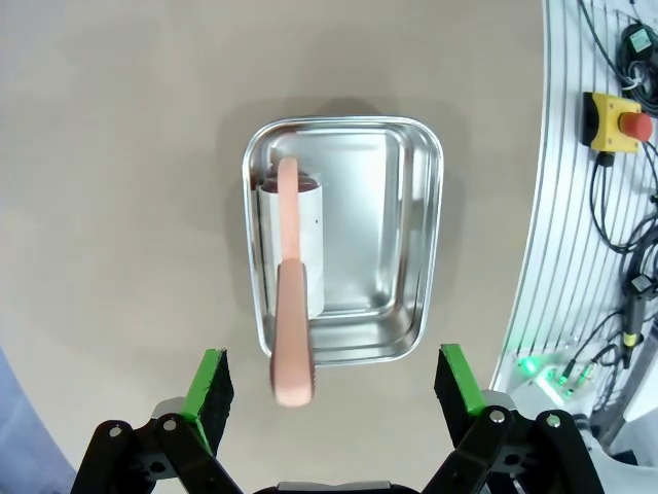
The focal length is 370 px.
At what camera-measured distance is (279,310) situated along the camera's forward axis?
0.606 ft

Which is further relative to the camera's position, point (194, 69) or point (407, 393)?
point (407, 393)

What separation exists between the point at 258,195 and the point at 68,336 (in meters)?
0.277

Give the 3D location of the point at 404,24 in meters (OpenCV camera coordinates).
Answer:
(0.058, -0.173, 0.242)

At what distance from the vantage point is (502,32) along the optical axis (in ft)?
0.807

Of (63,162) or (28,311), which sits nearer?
(63,162)

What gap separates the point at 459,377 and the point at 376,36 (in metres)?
0.241

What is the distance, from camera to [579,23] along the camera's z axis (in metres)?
0.368

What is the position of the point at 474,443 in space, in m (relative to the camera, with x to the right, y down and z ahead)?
(0.038, 0.049, 0.083)

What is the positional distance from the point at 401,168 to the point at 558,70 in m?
0.334

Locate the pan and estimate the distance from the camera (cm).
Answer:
[422,237], 26.9 cm

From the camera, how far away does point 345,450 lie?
416 millimetres

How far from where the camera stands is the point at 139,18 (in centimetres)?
22.0

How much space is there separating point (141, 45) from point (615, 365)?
925 mm

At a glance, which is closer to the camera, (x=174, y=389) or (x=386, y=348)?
(x=386, y=348)

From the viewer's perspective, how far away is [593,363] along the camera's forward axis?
53.1cm

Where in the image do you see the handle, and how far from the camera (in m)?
(290, 329), 0.167 m

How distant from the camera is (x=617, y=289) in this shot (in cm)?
55.1

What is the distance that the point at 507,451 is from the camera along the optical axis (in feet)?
0.291
